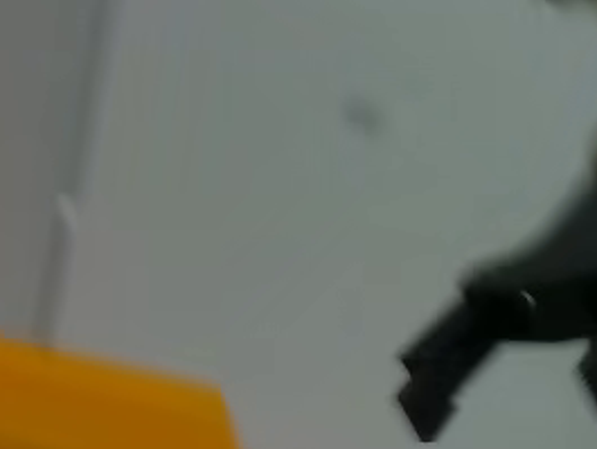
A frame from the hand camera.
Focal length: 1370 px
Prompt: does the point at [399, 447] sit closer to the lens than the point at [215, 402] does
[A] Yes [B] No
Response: [B]

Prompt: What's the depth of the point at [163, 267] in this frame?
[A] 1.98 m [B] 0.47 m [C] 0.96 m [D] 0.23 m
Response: [C]

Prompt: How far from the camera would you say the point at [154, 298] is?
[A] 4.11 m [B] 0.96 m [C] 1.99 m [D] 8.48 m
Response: [B]

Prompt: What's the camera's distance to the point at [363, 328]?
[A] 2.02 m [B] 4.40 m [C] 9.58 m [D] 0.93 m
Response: [D]

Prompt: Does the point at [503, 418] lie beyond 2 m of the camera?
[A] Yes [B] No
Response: [B]

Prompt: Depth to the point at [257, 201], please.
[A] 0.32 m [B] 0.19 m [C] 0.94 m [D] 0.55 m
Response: [C]

